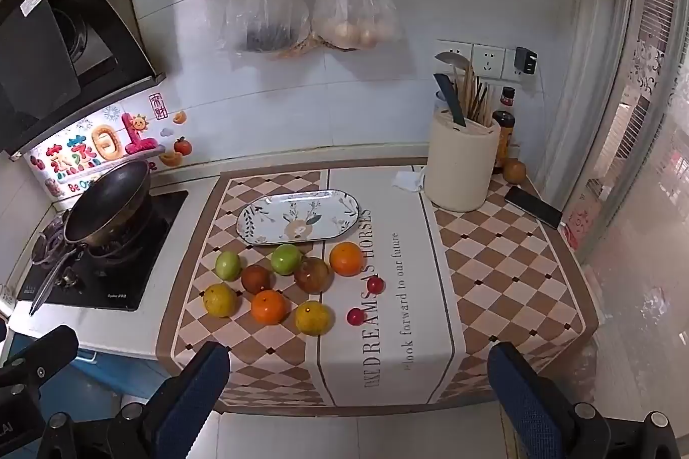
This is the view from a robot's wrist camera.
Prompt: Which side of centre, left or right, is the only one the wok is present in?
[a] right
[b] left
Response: b

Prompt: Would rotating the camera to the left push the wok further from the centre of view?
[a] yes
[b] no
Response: b

